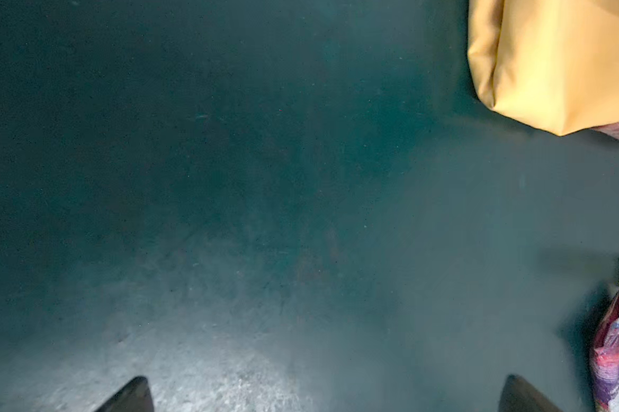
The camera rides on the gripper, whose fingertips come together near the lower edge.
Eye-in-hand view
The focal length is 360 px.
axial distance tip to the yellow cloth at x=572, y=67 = 28.7 centimetres
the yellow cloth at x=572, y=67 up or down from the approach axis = up
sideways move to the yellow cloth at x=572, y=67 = right by 23.6 centimetres
